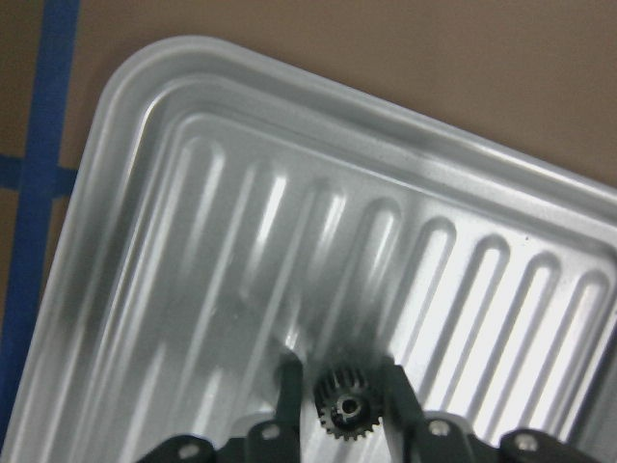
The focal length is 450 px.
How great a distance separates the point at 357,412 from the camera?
147 millimetres

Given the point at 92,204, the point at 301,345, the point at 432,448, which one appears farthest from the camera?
the point at 301,345

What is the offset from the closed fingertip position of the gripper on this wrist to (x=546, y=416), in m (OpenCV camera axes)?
(0.076, 0.011, 0.007)

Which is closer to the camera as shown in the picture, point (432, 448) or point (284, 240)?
point (432, 448)

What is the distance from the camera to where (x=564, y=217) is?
155 millimetres

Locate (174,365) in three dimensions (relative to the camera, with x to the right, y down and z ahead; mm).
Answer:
(-45, 44, 149)

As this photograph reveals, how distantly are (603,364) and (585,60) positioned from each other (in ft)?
0.36

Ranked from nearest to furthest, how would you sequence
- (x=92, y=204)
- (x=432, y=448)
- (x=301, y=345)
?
(x=432, y=448) → (x=92, y=204) → (x=301, y=345)

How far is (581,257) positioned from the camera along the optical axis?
15.9cm

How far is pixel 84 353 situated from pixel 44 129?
71 millimetres

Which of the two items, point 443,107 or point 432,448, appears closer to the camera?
point 432,448

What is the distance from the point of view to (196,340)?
5.84 inches

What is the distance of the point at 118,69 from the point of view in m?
0.12

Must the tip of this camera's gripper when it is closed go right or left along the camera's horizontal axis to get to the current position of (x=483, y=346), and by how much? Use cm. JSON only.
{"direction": "right", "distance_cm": 5.0}

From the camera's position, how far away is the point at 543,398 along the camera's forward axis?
16.5 cm

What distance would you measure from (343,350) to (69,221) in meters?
0.10

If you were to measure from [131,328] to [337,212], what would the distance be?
0.252 feet

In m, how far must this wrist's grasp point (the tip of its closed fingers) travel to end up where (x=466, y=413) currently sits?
0.05

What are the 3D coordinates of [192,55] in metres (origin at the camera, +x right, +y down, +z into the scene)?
(-0.033, -0.050, 0.127)

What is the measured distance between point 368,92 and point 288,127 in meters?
0.03

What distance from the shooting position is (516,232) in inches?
6.09

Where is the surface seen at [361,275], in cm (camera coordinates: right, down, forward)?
(1.7, 1.5, 15.1)

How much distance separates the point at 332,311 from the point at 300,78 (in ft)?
0.25

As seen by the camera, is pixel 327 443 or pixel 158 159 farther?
pixel 327 443

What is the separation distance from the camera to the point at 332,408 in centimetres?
14.5

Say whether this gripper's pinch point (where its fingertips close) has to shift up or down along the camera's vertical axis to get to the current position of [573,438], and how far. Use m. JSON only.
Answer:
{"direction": "down", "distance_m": 0.021}

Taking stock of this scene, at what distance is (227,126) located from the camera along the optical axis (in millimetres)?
139
